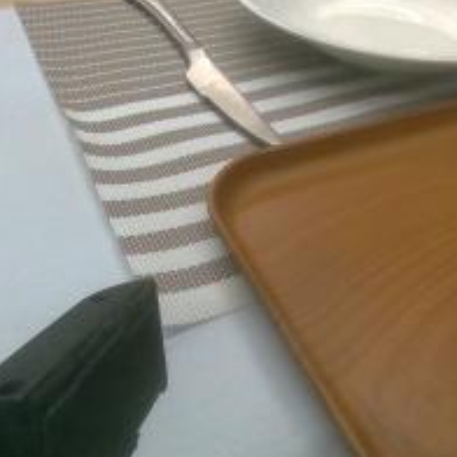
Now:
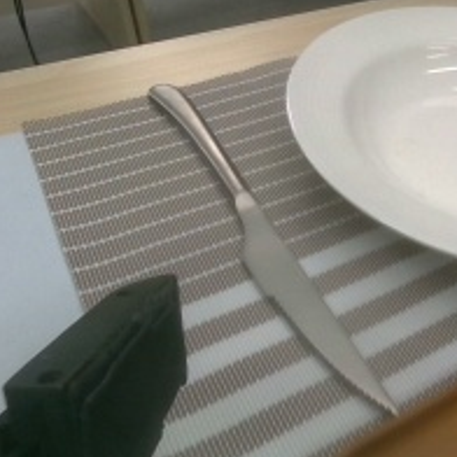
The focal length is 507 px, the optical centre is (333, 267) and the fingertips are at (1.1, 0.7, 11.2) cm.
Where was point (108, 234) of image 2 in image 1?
[79, 64]
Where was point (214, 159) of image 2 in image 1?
[171, 27]
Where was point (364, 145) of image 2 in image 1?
[291, 4]
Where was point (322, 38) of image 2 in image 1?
out of view
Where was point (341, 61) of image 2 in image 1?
out of view
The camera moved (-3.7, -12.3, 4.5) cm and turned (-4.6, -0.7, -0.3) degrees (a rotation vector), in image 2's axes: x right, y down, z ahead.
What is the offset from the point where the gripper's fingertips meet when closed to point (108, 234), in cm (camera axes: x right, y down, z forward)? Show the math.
Match in image 1: (79, 64)
Lens distortion: small
Without the rotation = (79, 64) rotated by (4.6, 0.7, 0.3) degrees = (79, 15)
Disparity in y = 15 - 234 = -219 px
Pixels from centre = 15 - 267 = -252 px
Depth = (focal length × move down - pixels from centre × move ahead) / disparity = (507 × (-12.3) - (-252) × 4.5) / (-219) = (-6236.1 - (-1134)) / (-219) = -5102.1 / (-219) = 23.3 cm
Right of the camera = (x - centre x) × depth / focal length = (108 - 333) × 23.3 / 507 = -10.3 cm
Down from the camera = (y - centre y) × depth / focal length = (234 - 267) × 23.3 / 507 = -1.5 cm
Offset = (right, down, depth) - fingertips = (-10.3, -1.5, 23.3) - (1.1, 0.7, 11.2) = (-11.4, -2.2, 12.1) cm
Would the fingertips close on that exact spot? no
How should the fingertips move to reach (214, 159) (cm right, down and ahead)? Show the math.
Match in image 1: (171, 27)
Lens distortion: small
Without the rotation = (171, 27) rotated by (4.6, 0.7, 0.3) degrees = (172, -25)
Disparity in y = -25 - 159 = -184 px
Pixels from centre = -25 - 267 = -292 px
Depth = (focal length × move down - pixels from centre × move ahead) / disparity = (507 × (-12.3) - (-292) × 4.5) / (-184) = (-6236.1 - (-1314)) / (-184) = -4922.1 / (-184) = 26.8 cm
Right of the camera = (x - centre x) × depth / focal length = (214 - 333) × 26.8 / 507 = -6.3 cm
Down from the camera = (y - centre y) × depth / focal length = (159 - 267) × 26.8 / 507 = -5.7 cm
Offset = (right, down, depth) - fingertips = (-6.3, -5.7, 26.8) - (1.1, 0.7, 11.2) = (-7.4, -6.4, 15.6) cm
Would the fingertips close on that exact spot? no
